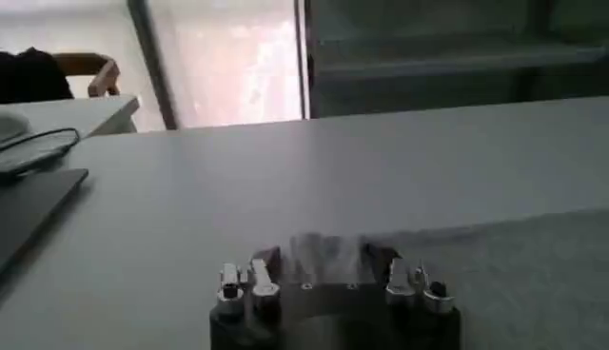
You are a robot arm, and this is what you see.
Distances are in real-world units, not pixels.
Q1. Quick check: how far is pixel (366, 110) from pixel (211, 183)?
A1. The distance is about 114.9 centimetres.

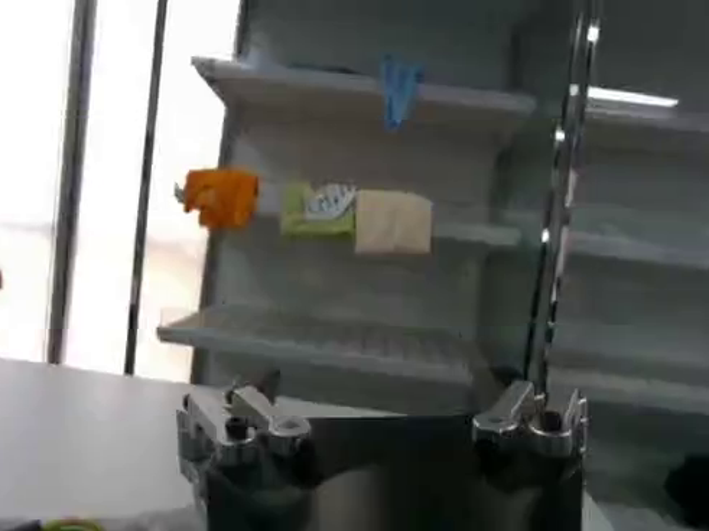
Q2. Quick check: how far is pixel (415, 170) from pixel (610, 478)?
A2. The distance is about 113.7 centimetres.

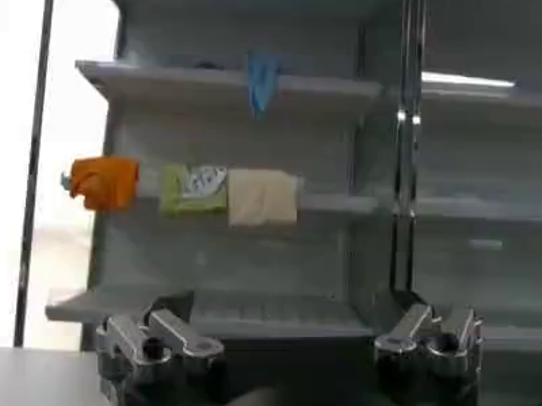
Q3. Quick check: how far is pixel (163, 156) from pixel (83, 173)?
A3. The distance is about 43.9 centimetres.

